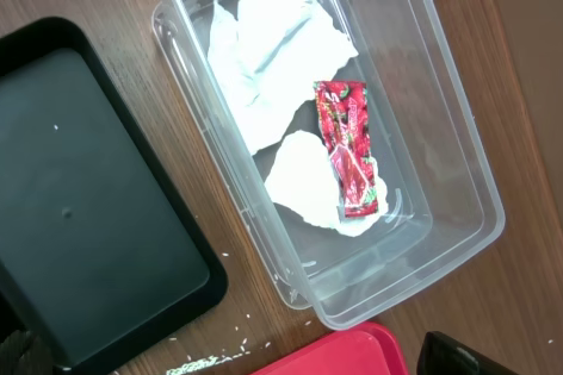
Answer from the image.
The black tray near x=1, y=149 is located 0.319 m from the end effector's fingertips.
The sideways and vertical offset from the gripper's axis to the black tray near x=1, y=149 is 0.199 m left and 0.022 m down.
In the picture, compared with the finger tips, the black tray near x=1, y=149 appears higher.
